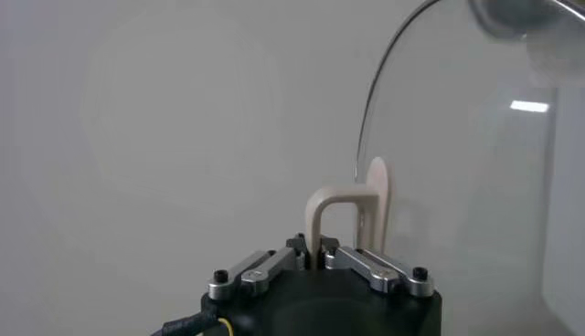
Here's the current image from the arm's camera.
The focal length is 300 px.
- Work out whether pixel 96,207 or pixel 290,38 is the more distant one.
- pixel 96,207
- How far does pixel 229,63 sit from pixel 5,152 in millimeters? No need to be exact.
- about 566 mm
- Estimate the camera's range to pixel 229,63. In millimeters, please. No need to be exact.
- about 568 mm
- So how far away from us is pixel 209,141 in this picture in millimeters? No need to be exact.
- about 611 mm
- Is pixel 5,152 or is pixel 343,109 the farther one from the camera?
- pixel 5,152
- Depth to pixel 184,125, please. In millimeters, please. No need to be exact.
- about 611 mm
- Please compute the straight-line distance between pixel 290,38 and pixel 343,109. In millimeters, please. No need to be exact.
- about 160 mm
